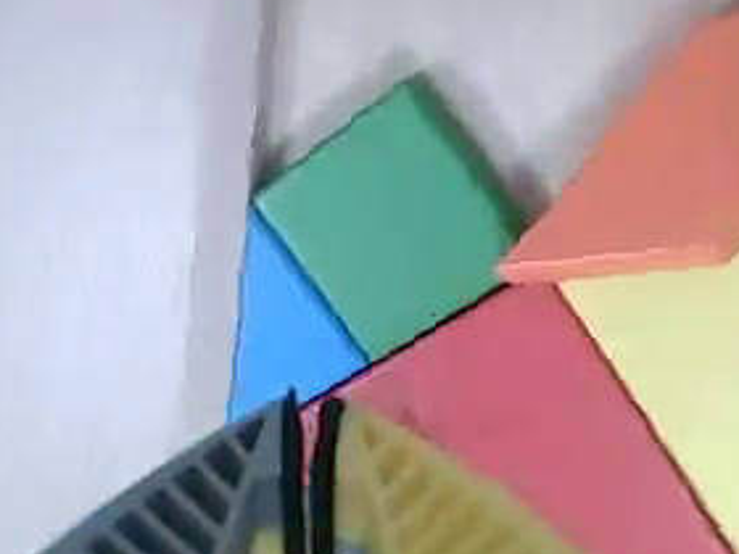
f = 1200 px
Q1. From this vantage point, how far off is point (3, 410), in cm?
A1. Approx. 24.8 cm

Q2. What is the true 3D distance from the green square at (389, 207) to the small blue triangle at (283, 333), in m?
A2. Approx. 0.032 m

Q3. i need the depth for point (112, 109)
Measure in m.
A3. Approx. 0.216 m

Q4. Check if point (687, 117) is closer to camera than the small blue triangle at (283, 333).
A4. Yes

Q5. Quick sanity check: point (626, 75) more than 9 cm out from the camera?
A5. Yes

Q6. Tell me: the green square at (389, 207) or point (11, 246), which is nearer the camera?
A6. The green square at (389, 207)

